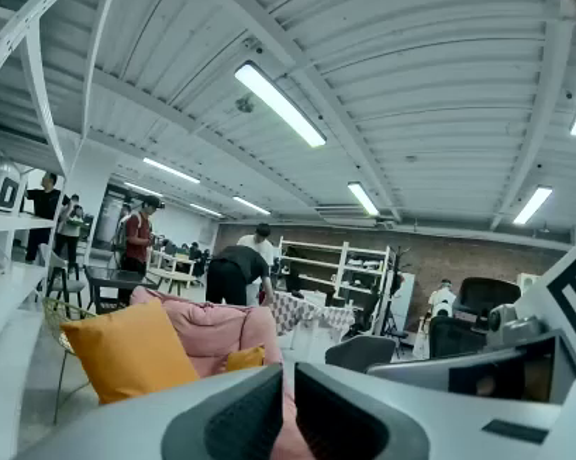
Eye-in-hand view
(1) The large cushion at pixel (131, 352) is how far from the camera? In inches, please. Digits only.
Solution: 15.7
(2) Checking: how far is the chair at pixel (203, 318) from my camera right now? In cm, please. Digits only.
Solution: 80.3
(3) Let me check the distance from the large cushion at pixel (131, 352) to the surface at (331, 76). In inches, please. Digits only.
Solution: 93.7
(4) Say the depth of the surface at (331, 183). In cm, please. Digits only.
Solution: 399.5
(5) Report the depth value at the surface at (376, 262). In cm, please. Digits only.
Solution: 411.7
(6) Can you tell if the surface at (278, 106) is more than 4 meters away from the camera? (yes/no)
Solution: No
